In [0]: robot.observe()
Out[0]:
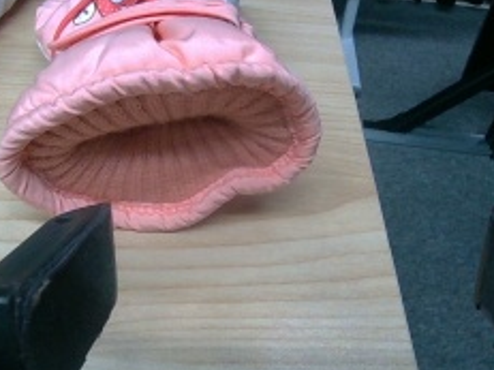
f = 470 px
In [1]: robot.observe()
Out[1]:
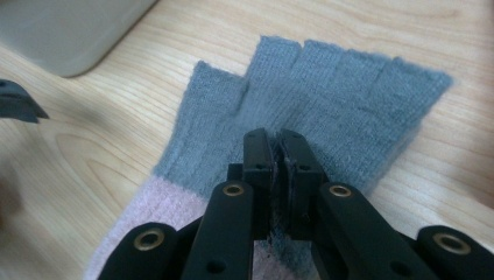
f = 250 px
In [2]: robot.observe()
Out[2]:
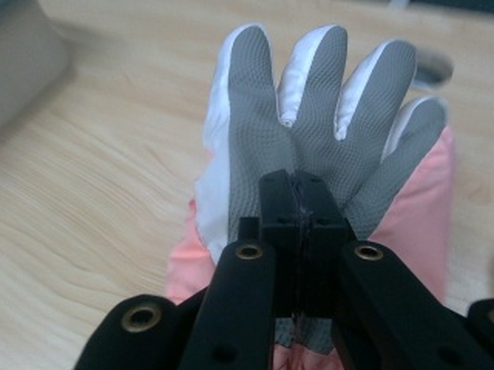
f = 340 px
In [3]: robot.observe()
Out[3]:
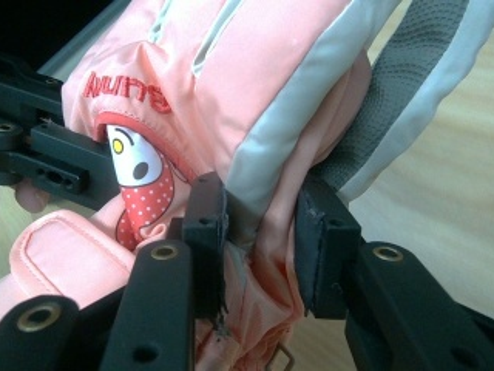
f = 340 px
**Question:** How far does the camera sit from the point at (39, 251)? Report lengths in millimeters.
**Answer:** About 82mm

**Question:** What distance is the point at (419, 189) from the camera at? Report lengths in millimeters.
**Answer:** About 238mm

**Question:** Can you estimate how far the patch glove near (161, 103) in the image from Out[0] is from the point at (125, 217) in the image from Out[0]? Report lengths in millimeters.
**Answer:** About 46mm

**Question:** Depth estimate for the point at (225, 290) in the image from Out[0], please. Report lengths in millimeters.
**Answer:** About 148mm

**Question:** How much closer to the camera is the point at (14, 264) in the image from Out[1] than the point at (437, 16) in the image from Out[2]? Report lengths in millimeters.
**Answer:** 153mm

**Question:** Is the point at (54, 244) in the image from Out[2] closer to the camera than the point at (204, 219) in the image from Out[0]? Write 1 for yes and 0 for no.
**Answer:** 0

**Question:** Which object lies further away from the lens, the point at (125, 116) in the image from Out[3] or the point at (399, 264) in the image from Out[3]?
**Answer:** The point at (125, 116) in the image from Out[3]

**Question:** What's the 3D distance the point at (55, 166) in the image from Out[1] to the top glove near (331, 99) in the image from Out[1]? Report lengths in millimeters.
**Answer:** About 188mm

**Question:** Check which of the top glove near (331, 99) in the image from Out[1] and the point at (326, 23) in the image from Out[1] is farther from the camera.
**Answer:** The point at (326, 23) in the image from Out[1]

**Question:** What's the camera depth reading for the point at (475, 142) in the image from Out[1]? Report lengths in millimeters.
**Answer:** About 140mm

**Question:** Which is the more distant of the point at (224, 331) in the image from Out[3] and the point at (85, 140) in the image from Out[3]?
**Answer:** The point at (85, 140) in the image from Out[3]

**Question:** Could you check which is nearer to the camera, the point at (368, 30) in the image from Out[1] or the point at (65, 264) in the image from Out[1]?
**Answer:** The point at (65, 264) in the image from Out[1]

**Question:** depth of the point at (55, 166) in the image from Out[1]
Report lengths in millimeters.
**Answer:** About 177mm

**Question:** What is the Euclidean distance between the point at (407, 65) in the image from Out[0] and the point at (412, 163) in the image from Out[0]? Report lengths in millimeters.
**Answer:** About 533mm

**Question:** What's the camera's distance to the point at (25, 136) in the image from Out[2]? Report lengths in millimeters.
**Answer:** About 294mm

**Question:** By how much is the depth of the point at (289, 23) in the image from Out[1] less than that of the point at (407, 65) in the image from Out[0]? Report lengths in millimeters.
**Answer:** 1391mm

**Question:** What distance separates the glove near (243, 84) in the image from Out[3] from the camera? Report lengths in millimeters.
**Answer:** About 81mm

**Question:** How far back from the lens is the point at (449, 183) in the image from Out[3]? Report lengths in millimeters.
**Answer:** About 234mm

